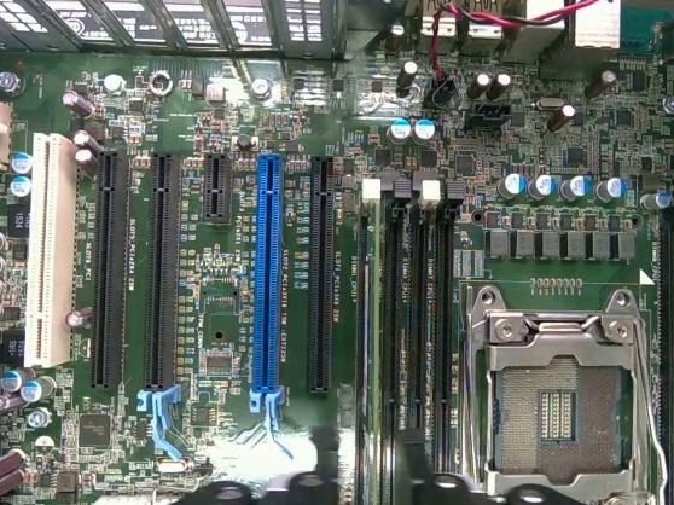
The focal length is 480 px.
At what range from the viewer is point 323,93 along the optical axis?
19.7cm

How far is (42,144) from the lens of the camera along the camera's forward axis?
17.8 centimetres

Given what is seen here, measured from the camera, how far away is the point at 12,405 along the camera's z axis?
0.176 meters

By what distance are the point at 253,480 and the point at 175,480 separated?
3.0 centimetres

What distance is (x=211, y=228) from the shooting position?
192 mm

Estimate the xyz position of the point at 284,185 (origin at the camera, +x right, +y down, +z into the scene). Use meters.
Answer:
(-0.021, -0.027, 0.194)

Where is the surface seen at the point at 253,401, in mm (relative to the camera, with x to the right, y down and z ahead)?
(-32, 56, 178)

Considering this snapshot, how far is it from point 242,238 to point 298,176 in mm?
34

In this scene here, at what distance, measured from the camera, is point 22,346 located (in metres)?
0.182

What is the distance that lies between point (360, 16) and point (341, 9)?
1.08 inches

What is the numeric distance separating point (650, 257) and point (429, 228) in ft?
0.311

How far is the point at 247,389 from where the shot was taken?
188mm

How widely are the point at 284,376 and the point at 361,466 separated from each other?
4.7cm

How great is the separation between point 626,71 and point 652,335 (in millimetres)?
112

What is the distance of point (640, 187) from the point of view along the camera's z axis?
0.643ft

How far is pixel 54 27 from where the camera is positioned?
0.179 metres

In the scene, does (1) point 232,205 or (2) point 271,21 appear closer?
(2) point 271,21

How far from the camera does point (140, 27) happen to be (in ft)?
0.587

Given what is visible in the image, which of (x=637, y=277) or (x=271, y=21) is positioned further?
(x=637, y=277)

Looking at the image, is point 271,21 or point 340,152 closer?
point 271,21

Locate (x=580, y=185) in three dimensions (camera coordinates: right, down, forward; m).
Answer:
(0.097, -0.027, 0.188)
